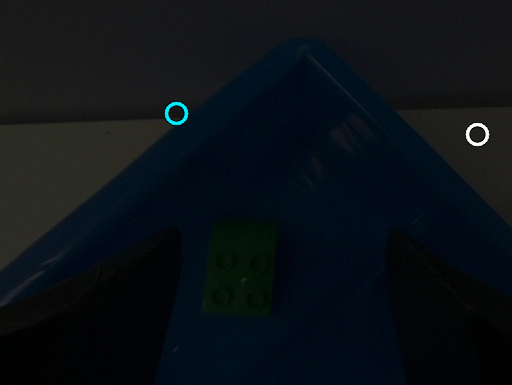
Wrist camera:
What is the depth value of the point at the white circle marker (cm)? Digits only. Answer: 25.9
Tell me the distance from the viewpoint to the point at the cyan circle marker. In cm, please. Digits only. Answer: 26.8
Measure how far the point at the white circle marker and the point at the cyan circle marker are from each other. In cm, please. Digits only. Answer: 17.1
